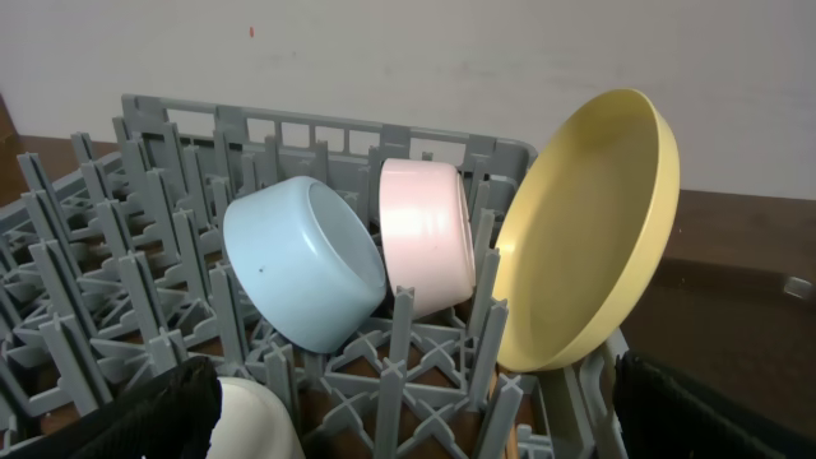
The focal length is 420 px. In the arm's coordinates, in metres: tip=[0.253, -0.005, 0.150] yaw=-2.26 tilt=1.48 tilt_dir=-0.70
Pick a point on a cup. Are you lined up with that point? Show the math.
Cup: at (255, 421)
Going straight down, the gripper lands: below the image
Gap right in the image ~ -0.045 m
Gap up in the image ~ 0.020 m
Image right, in the arm's axes = (cos(yaw), sin(yaw)) = (cos(-2.26), sin(-2.26)) = (-0.636, -0.772)
Image up, in the arm's axes = (-sin(yaw), cos(yaw)) = (0.772, -0.636)
Move = gap right * image right + gap up * image up = -0.045 * (-0.636, -0.772) + 0.020 * (0.772, -0.636) = (0.044, 0.022) m
Target = tip + move = (0.253, -0.005) + (0.044, 0.022) = (0.297, 0.017) m
Length of the move = sqrt(0.044**2 + 0.022**2) = 0.049 m
Lined up (within 0.02 m)? 0.049 >= 0.02, so no
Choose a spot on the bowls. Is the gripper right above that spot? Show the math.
Bowls: at (310, 260)
Going straight down, the gripper lands: below the image
Gap right in the image ~ -0.047 m
Gap up in the image ~ 0.120 m
Image right, in the arm's axes = (cos(yaw), sin(yaw)) = (cos(-2.26), sin(-2.26)) = (-0.636, -0.772)
Image up, in the arm's axes = (-sin(yaw), cos(yaw)) = (0.772, -0.636)
Move = gap right * image right + gap up * image up = -0.047 * (-0.636, -0.772) + 0.120 * (0.772, -0.636) = (0.123, -0.040) m
Target = tip + move = (0.253, -0.005) + (0.123, -0.040) = (0.376, -0.045) m
Length of the move = sqrt(0.123**2 + (-0.040)**2) = 0.129 m
Lined up (within 0.02 m)? 0.129 >= 0.02, so no
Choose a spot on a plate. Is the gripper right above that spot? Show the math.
Plate: at (589, 230)
Going straight down, the gripper lands: below the image
Gap right in the image ~ 0.123 m
Gap up in the image ~ 0.166 m
Image right, in the arm's axes = (cos(yaw), sin(yaw)) = (cos(-2.26), sin(-2.26)) = (-0.636, -0.772)
Image up, in the arm's axes = (-sin(yaw), cos(yaw)) = (0.772, -0.636)
Move = gap right * image right + gap up * image up = 0.123 * (-0.636, -0.772) + 0.166 * (0.772, -0.636) = (0.050, -0.201) m
Target = tip + move = (0.253, -0.005) + (0.050, -0.201) = (0.303, -0.206) m
Length of the move = sqrt(0.050**2 + (-0.201)**2) = 0.207 m
Lined up (within 0.02 m)? 0.207 >= 0.02, so no
